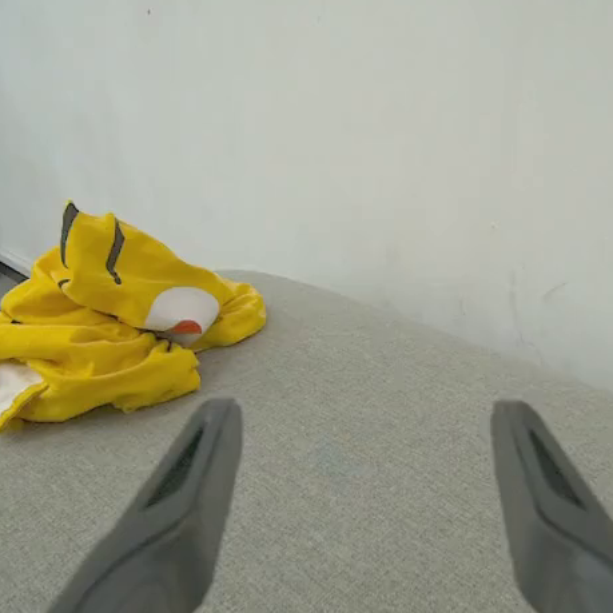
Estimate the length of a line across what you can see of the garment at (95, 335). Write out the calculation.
Real span ≈ 11.1 cm
Edge pixels: (32, 269), (159, 402)
Apparent span = √((159 − 32)² + (402 − 269)²) = 184 px
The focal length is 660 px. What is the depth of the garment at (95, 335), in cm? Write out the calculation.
Depth = focal length × real span ÷ apparent span = 660 × 11.1 ÷ 184 = 39.8 cm
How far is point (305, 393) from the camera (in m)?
0.398
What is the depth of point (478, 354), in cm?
46.4
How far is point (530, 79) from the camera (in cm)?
48.3
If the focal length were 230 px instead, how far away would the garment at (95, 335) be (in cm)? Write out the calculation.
Depth = focal length × real span ÷ apparent span = 230 × 11.1 ÷ 184 = 13.9 cm
